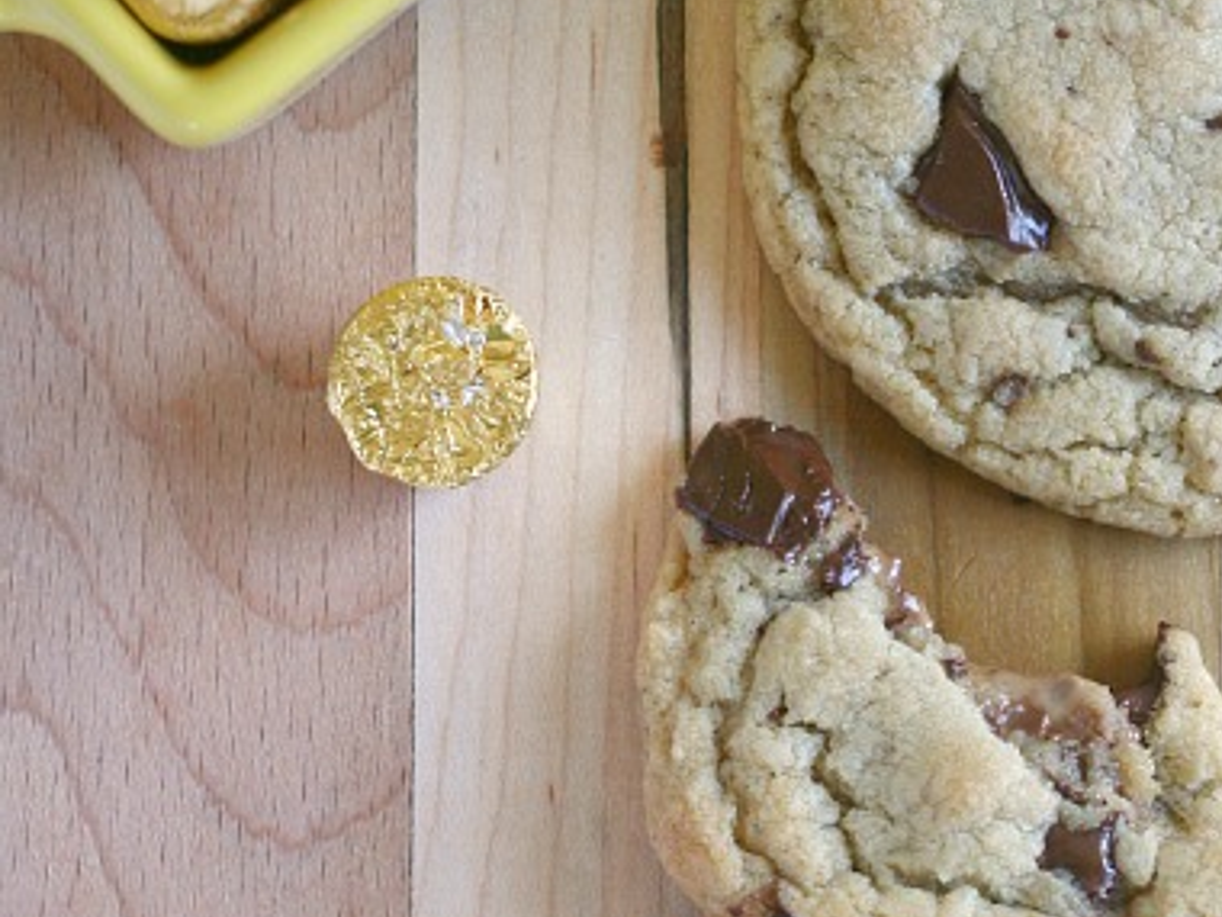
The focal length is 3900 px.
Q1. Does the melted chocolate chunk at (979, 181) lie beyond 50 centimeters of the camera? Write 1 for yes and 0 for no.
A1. 0

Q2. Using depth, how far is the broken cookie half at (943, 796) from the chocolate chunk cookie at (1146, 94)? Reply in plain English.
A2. approx 6.8 centimeters

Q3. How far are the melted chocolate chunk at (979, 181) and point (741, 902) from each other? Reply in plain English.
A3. Estimated: 7.0 centimeters.

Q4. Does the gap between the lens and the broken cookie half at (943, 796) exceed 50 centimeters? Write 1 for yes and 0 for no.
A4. 0

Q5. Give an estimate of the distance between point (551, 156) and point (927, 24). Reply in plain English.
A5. 4.1 centimeters

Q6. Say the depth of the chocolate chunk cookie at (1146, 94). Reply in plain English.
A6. About 36.2 centimeters from the camera.

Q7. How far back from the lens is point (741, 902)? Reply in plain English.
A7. Looks like 35.9 centimeters.

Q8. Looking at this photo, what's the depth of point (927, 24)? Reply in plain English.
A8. Roughly 36.1 centimeters from the viewpoint.

